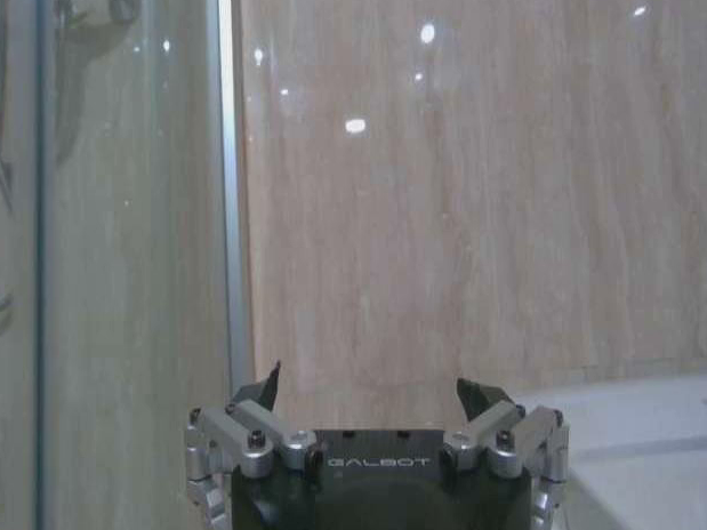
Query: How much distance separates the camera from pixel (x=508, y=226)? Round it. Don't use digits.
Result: sixty-three centimetres
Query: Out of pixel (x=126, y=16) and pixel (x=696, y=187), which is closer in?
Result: pixel (x=696, y=187)
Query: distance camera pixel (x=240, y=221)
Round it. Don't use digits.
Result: sixty-two centimetres
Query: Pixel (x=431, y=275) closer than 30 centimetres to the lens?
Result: no
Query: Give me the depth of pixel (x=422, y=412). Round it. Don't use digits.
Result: fifty-nine centimetres
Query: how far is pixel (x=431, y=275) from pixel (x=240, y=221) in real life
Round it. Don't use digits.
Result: thirty-three centimetres
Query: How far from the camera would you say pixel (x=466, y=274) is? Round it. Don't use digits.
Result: sixty-two centimetres
